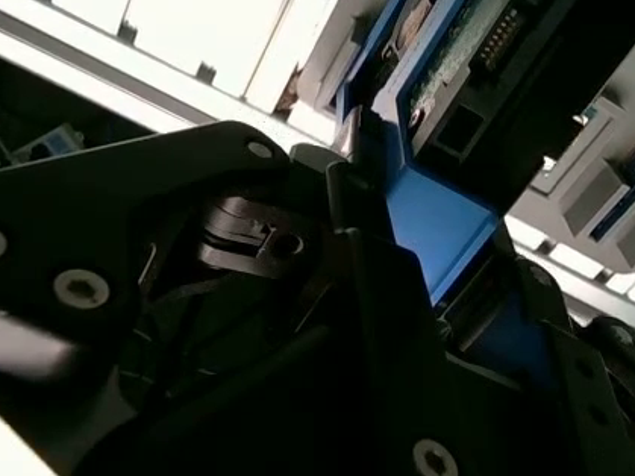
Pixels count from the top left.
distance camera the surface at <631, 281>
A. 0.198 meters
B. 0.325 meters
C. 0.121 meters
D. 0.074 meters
B.
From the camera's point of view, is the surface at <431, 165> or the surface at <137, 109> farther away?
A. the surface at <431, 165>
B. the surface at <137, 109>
B.
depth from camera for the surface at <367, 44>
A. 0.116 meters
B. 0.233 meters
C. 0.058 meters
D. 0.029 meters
B.
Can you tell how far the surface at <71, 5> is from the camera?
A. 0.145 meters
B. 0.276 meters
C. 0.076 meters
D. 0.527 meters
B.
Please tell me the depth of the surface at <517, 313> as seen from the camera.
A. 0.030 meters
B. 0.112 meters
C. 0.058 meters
B.
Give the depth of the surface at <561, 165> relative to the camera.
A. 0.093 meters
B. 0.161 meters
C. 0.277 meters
C.
